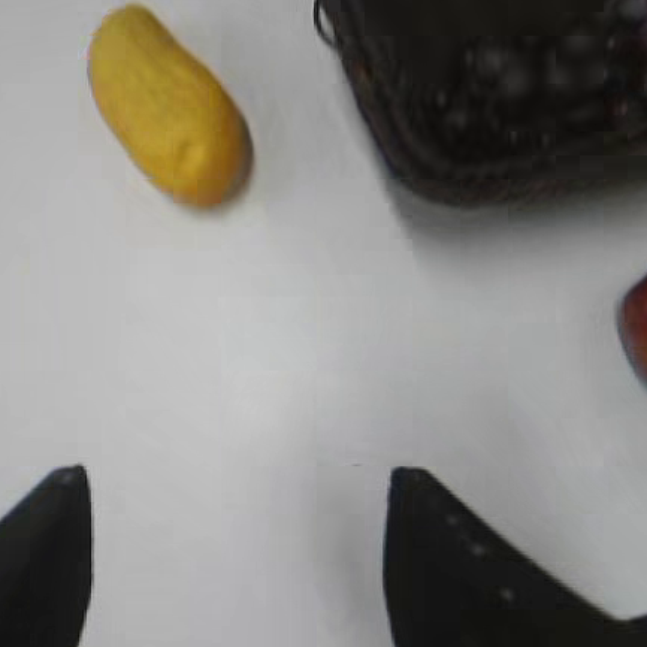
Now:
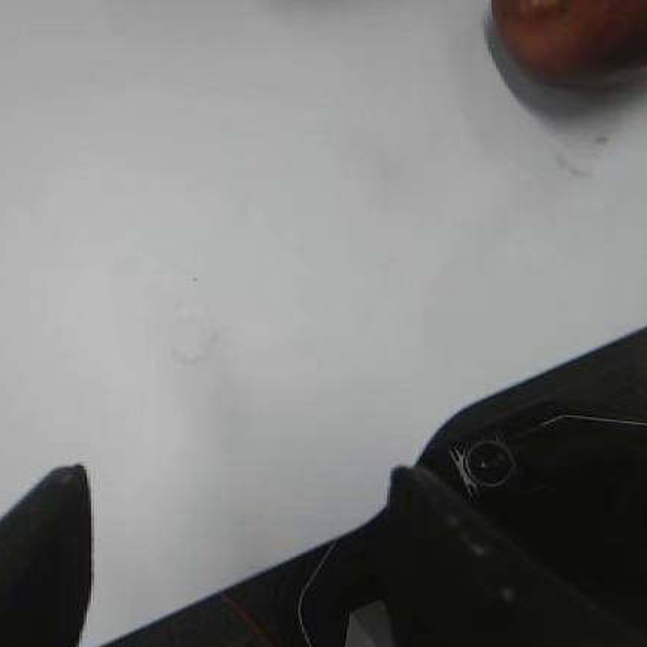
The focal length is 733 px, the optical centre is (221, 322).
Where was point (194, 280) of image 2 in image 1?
[351, 499]
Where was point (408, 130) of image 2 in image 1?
[544, 395]
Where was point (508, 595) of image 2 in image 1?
on the gripper
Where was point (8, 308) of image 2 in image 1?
[205, 501]
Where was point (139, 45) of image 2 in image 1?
[324, 295]
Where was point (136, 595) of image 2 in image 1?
out of view
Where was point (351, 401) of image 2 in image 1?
hidden
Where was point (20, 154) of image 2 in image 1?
[223, 377]
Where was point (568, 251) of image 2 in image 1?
out of view
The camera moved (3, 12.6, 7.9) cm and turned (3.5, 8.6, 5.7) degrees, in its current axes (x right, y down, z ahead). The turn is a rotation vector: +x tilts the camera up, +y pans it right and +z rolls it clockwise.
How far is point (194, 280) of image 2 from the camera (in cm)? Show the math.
Match in image 1: (351, 499)
Lens distortion: small
Without the rotation = (351, 499) rotated by (-3.5, -8.6, -5.7) degrees = (260, 535)
Disparity in y = 535 - 280 = 255 px
Pixels from centre = 535 - 322 = 213 px
Depth = (focal length * move down - pixels from centre * move ahead) / disparity = (733 * 12.6 - 213 * 7.9) / 255 = (9235.8 - 1682.7) / 255 = 7553.1 / 255 = 29.6 cm
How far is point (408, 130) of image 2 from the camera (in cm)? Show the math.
Match in image 1: (544, 395)
Lens distortion: small
Without the rotation = (544, 395) rotated by (-3.5, -8.6, -5.7) degrees = (429, 410)
Disparity in y = 410 - 130 = 280 px
Pixels from centre = 410 - 322 = 88 px
Depth = (focal length * move down - pixels from centre * move ahead) / disparity = (733 * 12.6 - 88 * 7.9) / 280 = (9235.8 - 695.2) / 280 = 8540.6 / 280 = 30.5 cm
